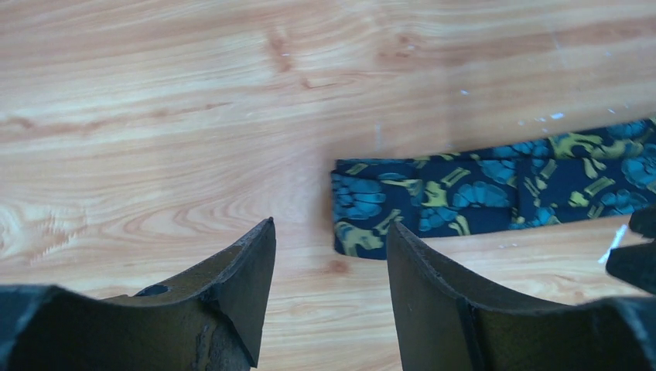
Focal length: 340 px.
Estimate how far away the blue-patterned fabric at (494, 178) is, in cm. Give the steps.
Actual span ≈ 6.1 cm
Edges: (490, 147), (501, 230)
Span in the image = √((501 − 490)² + (230 − 147)²) = 84 px
Distance from the camera = focal length × actual span / span in the image = 340 × 6.1 / 84 = 24.7 cm
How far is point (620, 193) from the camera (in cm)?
23.4
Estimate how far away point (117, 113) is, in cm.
25.8
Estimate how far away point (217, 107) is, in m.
0.254
